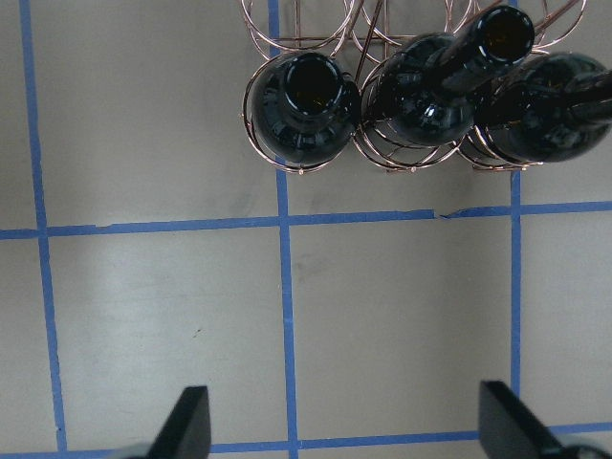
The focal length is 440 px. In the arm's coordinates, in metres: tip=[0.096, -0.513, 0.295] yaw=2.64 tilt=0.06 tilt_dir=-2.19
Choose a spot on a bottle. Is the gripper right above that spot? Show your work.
Bottle: at (430, 88)
Where the gripper would land: (318, 278)
Gap right in the image ≈ 0.062 m
Gap up in the image ≈ 0.139 m
Image right, in the arm's axes = (cos(yaw), sin(yaw)) = (cos(2.64), sin(2.64)) = (-0.877, 0.481)
Image up, in the arm's axes = (-sin(yaw), cos(yaw)) = (-0.481, -0.877)
Move = gap right × image right + gap up × image up = 0.062 × (-0.877, 0.481) + 0.139 × (-0.481, -0.877) = (-0.121, -0.092) m
Goal = tip + move = (0.096, -0.513) + (-0.121, -0.092) = (-0.025, -0.605) m
Length of the move = √((-0.121)² + (-0.092)²) = 0.152 m
Lined up (within 0.02 m)? 0.152 ≥ 0.02, so no
